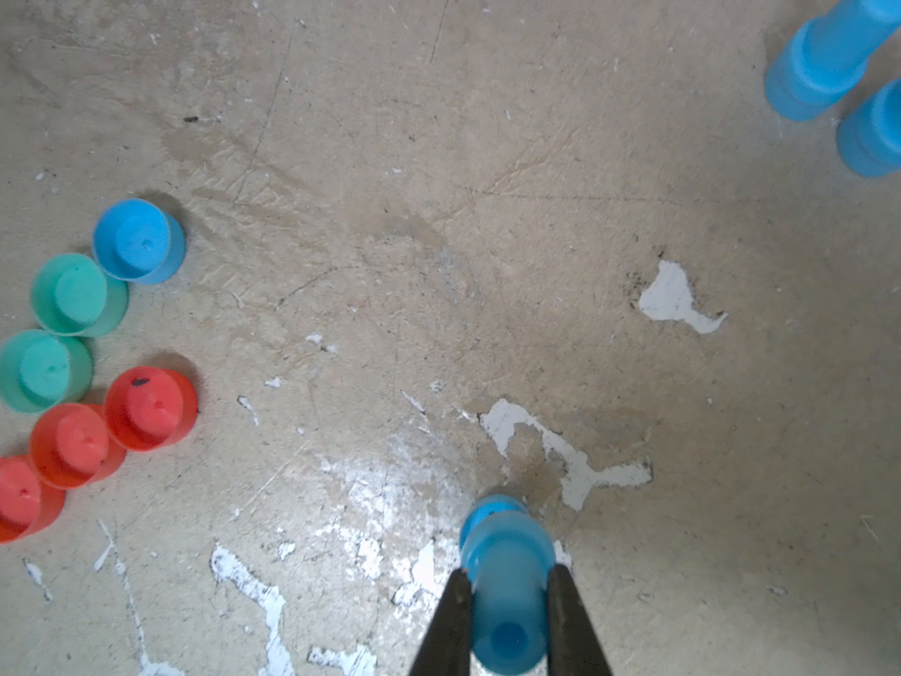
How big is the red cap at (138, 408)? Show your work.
True span ≈ 3.0 cm
Edges: (104, 408), (197, 408)
Apparent span = 197 - 104 = 93 px
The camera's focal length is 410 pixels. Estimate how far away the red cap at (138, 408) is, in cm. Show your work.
Distance = focal length * true span / apparent span = 410 * 3.0 / 93 = 13.2 cm
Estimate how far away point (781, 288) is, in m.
0.15
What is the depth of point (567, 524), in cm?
14.2
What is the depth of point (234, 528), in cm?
14.1
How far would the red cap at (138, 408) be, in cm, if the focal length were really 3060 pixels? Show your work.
Distance = focal length * true span / apparent span = 3060 * 3.0 / 93 = 98.7 cm
